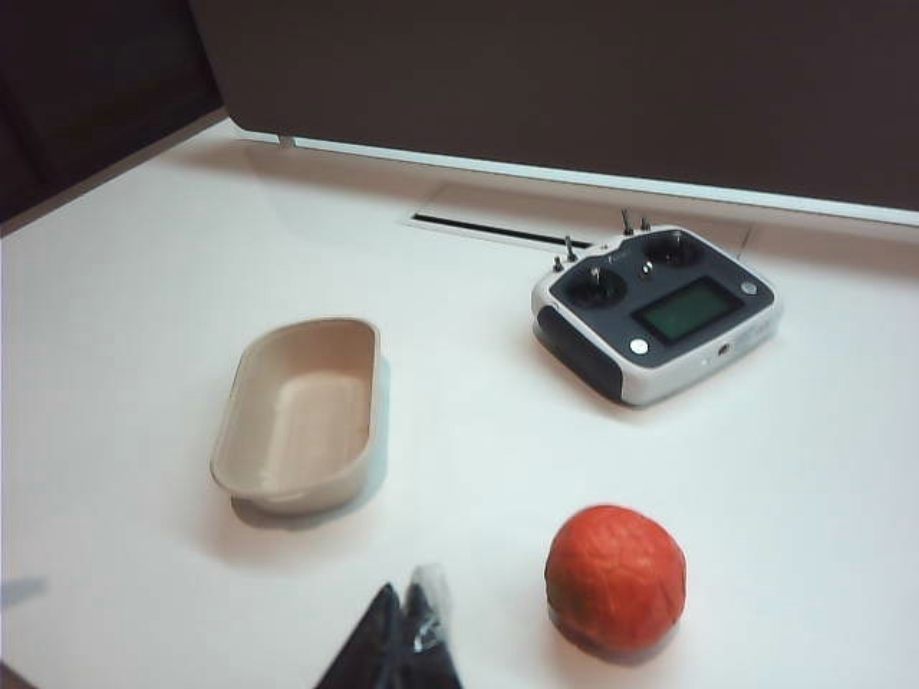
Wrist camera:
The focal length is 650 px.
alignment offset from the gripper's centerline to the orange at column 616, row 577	8.1cm to the right, 19.2cm down
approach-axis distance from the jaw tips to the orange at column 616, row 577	15.9cm
